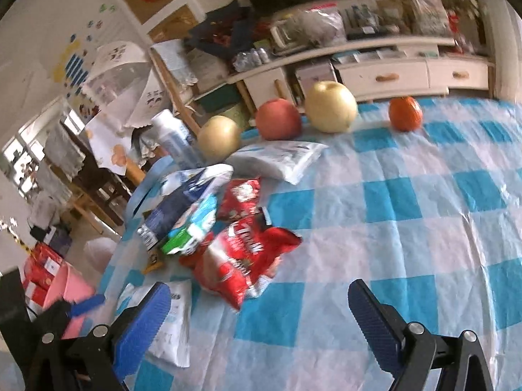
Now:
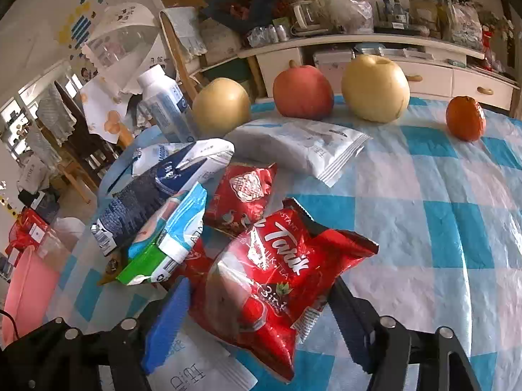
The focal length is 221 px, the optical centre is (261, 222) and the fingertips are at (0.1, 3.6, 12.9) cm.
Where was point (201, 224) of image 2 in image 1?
[214, 218]
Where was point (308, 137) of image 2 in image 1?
[281, 154]
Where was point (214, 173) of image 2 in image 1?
[220, 186]
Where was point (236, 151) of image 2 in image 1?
[235, 170]
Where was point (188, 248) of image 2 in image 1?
[205, 232]
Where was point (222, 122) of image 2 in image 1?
[221, 150]
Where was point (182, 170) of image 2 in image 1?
[200, 185]
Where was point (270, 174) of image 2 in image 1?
[258, 183]
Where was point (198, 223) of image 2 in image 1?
[211, 217]
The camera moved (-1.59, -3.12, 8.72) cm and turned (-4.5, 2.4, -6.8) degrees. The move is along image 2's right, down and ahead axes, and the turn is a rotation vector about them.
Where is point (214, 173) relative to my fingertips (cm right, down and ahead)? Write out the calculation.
In image 1: (220, 186)
Lens distortion: small
Without the rotation = (220, 186) rotated by (4.5, -2.4, 6.8) degrees = (215, 162)
Parallax in y = 162 - 173 = -11 px
Pixels from centre = 162 - 222 = -60 px
Depth = (focal length * move down - pixels from centre * move ahead) / parallax = (221 * (-3.12) - (-60) * 8.72) / (-11) = (-689.52 - (-523.2)) / (-11) = -166.32 / (-11) = 15.1 cm
Right of the camera = (x - centre x) * depth / focal length = (214 - 261) * 15.1 / 221 = -3.2 cm
Down from the camera = (y - centre y) * depth / focal length = (173 - 222) * 15.1 / 221 = -3.3 cm
From the fingertips = (right, down, depth) - fingertips = (-3.2, -3.3, 15.1) - (0.1, 3.6, 12.9) = (-3.3, -6.9, 2.2) cm
Is that point where the fingertips would close? no
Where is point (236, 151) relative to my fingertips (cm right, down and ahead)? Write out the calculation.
In image 1: (235, 170)
Lens distortion: small
Without the rotation = (235, 170) rotated by (4.5, -2.4, 6.8) degrees = (232, 148)
Parallax in x = 232 - 236 = -4 px, too small to triangulate
Depth by eye ≈ 21.1 cm
Right of the camera ≈ -2.5 cm
Down from the camera ≈ -7.1 cm
From the fingertips = (right, down, depth) - fingertips = (-2.5, -7.1, 21.1) - (0.1, 3.6, 12.9) = (-2.6, -10.7, 8.2) cm
Is that point where the fingertips would close? no
